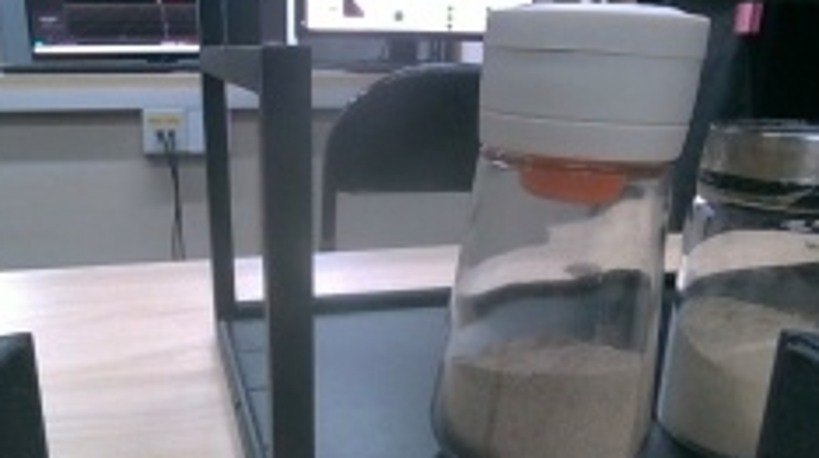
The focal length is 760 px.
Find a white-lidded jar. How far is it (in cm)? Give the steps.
Location: (561, 267)
Edges: (467, 233), (661, 261)
Apparent size = sqrt((661 - 467)^2 + (261 - 233)^2) = 196 px
Real size: about 6.0 cm
Depth = focal length * real size / apparent size = 760 * 6.0 / 196 = 23.3 cm
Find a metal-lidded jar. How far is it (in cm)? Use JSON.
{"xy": [785, 288], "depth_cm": 25.8}
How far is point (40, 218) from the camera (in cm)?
147.6
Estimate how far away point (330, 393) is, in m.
0.319
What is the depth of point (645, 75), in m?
0.194
